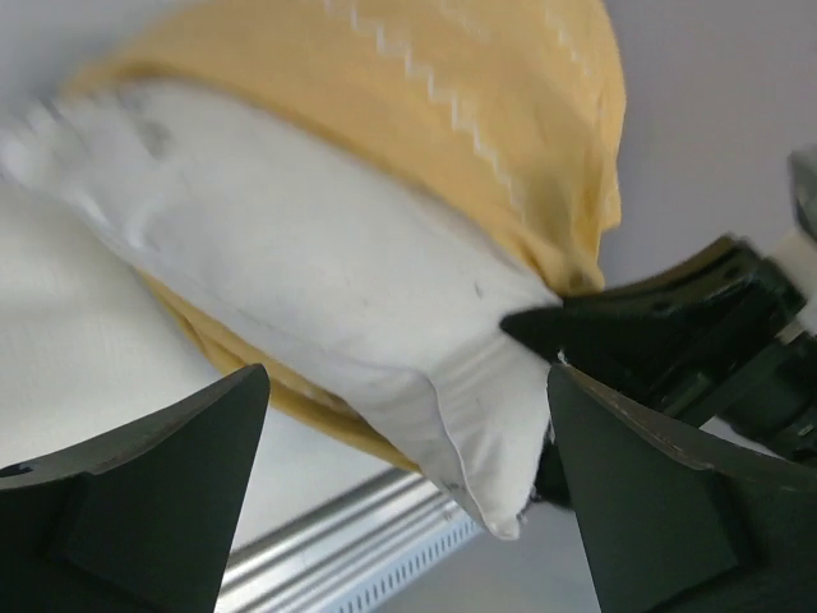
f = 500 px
> What's the remaining forward stroke to the pillow seen at (280,243)? Reply in plain English.
Something like 4 inches.
> How far away along the pointing direction is the pillowcase seen at (498,115) from the gripper fingertips? Reply in plain English.
Something like 7 inches.
> What's the left-right separation from the fingertips to the pillowcase seen at (498,115)? Reply in plain English.
2 inches right to line up with the pillowcase seen at (498,115).
